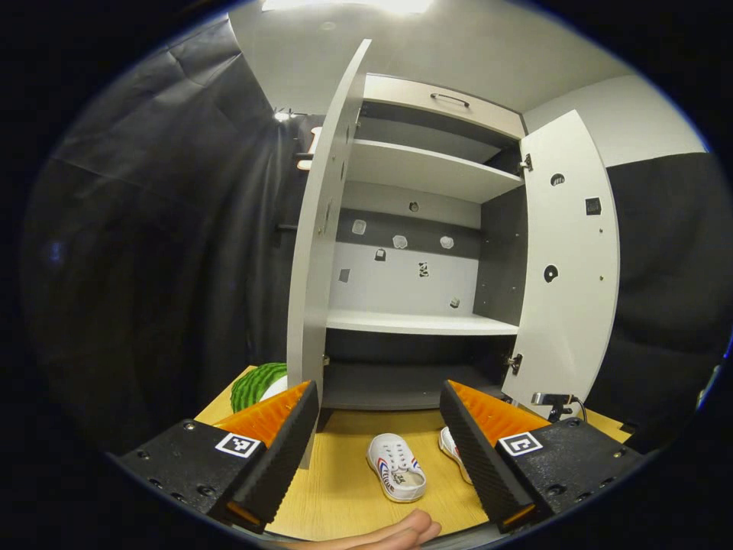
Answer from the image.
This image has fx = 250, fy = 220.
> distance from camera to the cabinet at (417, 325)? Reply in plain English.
485 millimeters.
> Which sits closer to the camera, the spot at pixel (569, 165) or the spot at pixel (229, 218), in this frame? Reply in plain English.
The spot at pixel (569, 165) is closer to the camera.
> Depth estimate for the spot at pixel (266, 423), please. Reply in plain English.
87 millimeters.
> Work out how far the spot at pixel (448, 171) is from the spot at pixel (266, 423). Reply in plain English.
They're about 666 millimeters apart.
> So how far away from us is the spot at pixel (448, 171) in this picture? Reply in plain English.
It's 561 millimeters away.
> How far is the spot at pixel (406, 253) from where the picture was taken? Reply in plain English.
The depth is 720 millimeters.
